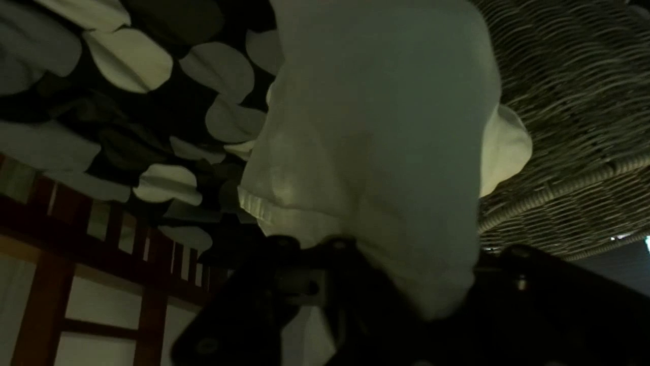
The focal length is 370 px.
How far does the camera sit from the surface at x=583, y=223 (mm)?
Measured from the camera, the surface at x=583, y=223 is 435 millimeters away.
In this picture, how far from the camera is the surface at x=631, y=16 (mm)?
The camera sees the surface at x=631, y=16 at a depth of 299 millimeters.
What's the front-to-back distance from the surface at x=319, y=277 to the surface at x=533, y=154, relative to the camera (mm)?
The depth of the surface at x=533, y=154 minus the depth of the surface at x=319, y=277 comes out to 137 millimeters.
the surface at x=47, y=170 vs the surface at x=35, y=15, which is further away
Comparing the surface at x=35, y=15 and the surface at x=47, y=170, the more distant object is the surface at x=47, y=170.
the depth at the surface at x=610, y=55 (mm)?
The surface at x=610, y=55 lies at roughly 269 millimeters from the camera.
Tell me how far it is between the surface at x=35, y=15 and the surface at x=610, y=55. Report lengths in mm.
The 3D distance between the surface at x=35, y=15 and the surface at x=610, y=55 comes to 489 millimeters.
